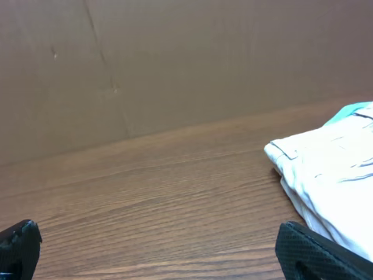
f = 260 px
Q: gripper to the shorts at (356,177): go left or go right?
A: right
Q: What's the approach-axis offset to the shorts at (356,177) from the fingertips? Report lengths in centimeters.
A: 17.3cm
